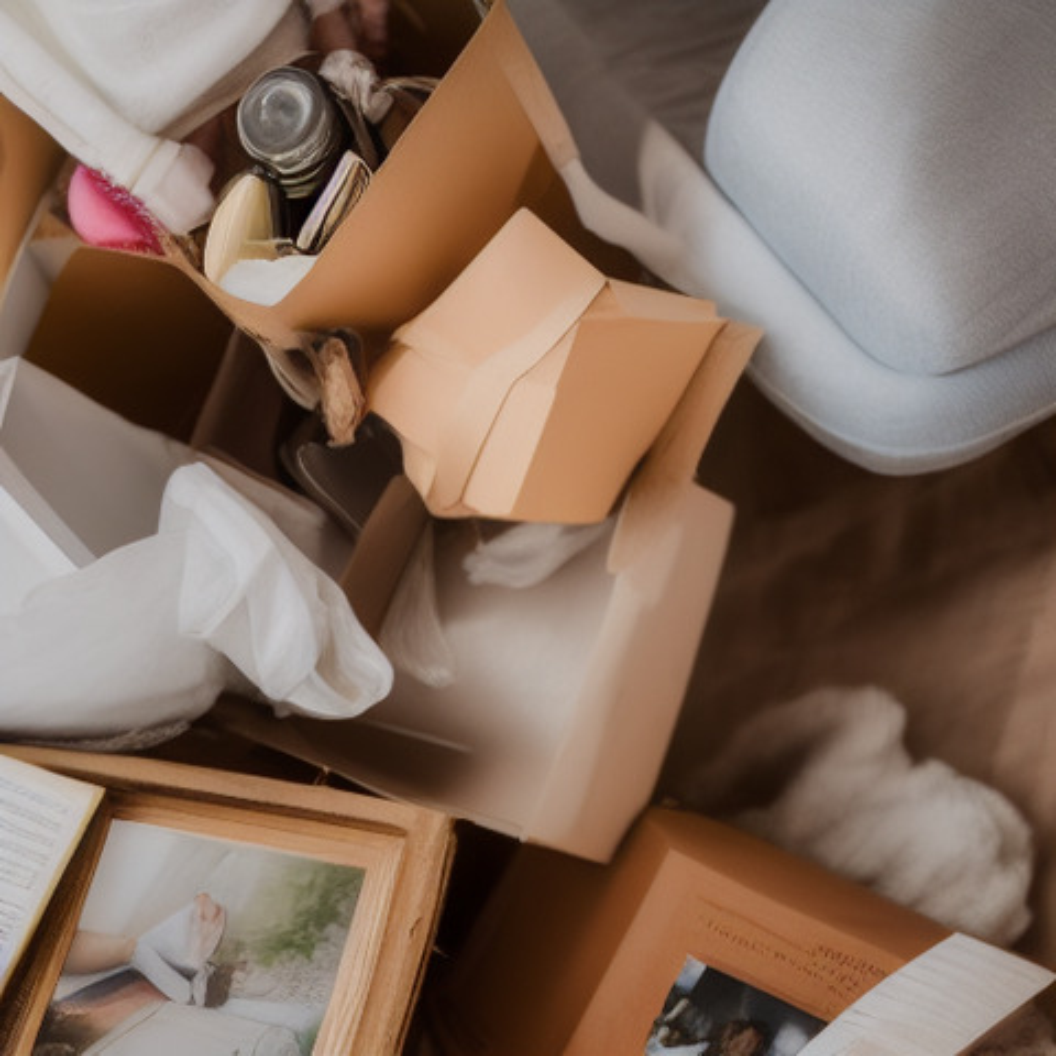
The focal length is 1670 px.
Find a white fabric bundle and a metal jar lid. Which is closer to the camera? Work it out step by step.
White fabric bundle: pixel (878, 810), depth ≈ 116.6 cm
Metal jar lid: pixel (291, 128), depth ≈ 91.6 cm
Compare the depths: 91.6 < 116.6
Closer: metal jar lid
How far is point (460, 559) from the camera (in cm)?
110.8
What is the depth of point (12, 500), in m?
0.95
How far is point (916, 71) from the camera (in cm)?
96.1
